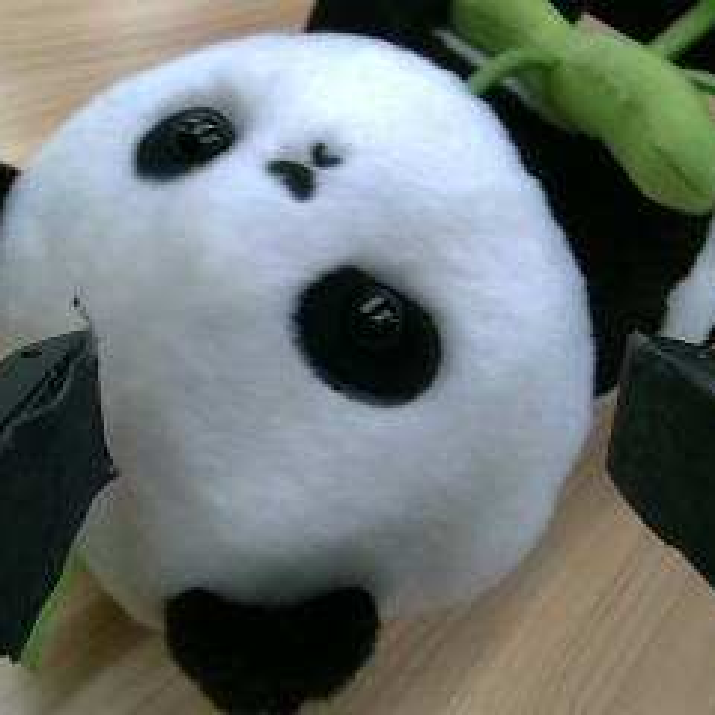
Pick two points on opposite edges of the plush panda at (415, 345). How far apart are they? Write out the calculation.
Real size ≈ 11.6 cm
Endpoints: (214, 46), (540, 531)
Size in pixels = √((540 - 214)² + (531 - 46)²) = 584 px
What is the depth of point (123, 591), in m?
0.124
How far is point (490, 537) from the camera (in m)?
0.120
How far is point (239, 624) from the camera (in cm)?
11.0
